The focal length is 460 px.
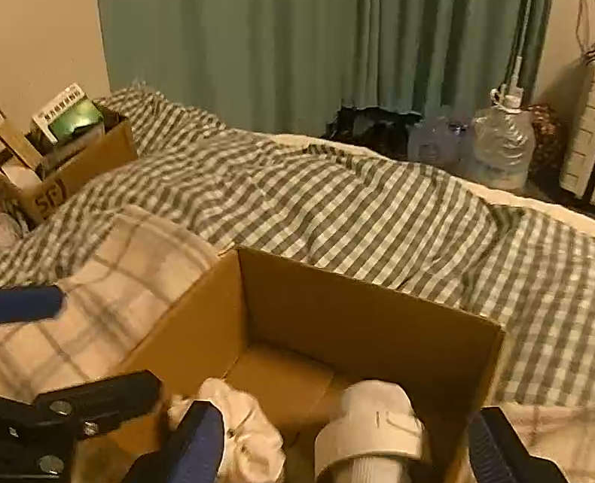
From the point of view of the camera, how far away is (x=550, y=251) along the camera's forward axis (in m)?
0.47

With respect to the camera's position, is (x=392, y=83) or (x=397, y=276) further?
(x=392, y=83)

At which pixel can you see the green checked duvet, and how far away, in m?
(386, 214), 0.528 m

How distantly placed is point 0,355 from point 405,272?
1.333 ft

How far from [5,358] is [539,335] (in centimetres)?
48.0

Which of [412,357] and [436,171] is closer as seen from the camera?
[412,357]

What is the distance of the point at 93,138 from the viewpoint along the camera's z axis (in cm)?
62.9

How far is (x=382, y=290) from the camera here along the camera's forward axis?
13.02 inches

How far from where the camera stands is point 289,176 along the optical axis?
1.813 feet

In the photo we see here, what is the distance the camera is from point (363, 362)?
0.38 metres

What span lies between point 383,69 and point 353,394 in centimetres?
225.7

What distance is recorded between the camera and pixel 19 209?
609mm

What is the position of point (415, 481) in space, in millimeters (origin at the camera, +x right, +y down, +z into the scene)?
(72, 151, 258)

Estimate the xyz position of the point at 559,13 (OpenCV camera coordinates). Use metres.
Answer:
(1.187, -1.120, 1.746)

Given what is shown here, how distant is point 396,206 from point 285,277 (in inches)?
8.77

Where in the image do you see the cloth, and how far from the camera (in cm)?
[242,440], 30.5 cm

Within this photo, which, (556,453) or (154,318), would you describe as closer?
(556,453)

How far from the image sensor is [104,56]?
915mm

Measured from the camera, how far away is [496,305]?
1.380 ft

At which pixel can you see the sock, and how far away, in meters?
(374, 466), 0.251 meters
